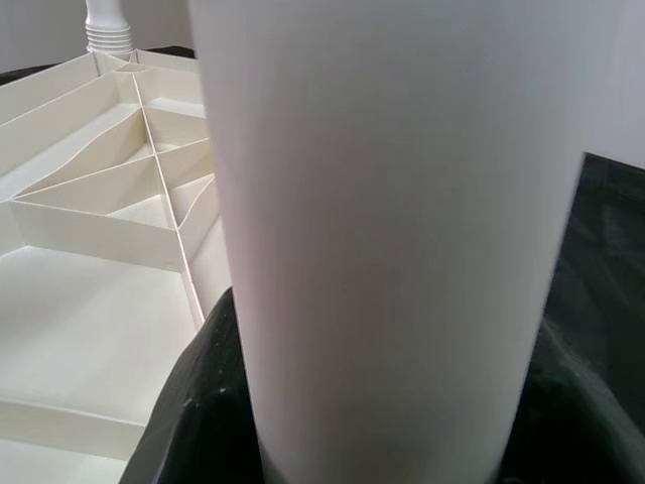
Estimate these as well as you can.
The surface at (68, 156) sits 11.5 inches from the camera.
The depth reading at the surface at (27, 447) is 5.8 inches.
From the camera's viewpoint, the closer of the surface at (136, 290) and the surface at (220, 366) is the surface at (220, 366).
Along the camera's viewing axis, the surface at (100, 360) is 7.0 inches out.
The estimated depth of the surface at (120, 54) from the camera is 17.3 inches.
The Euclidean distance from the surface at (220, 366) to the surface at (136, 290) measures 7.0 inches.
